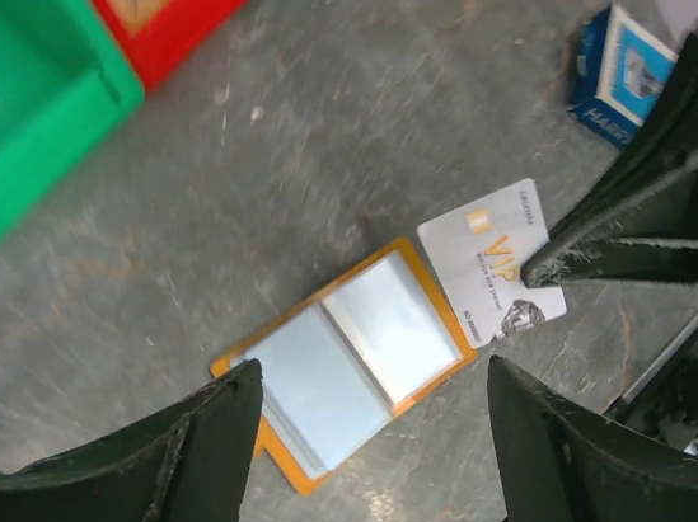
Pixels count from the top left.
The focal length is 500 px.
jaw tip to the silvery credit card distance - 10.7 cm
